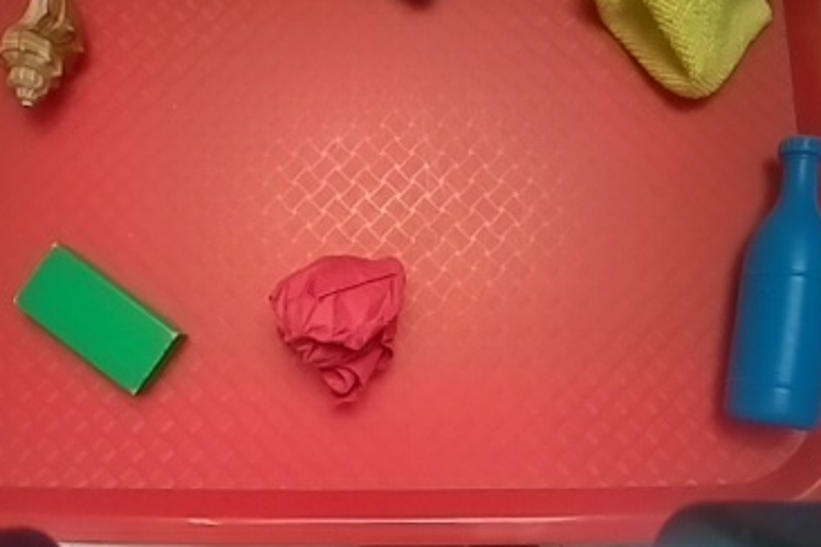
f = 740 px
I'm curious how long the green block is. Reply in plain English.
I'd guess 0.063m.
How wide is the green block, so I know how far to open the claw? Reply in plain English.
0.032m wide.
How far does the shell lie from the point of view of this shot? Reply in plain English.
The depth is 0.284m.
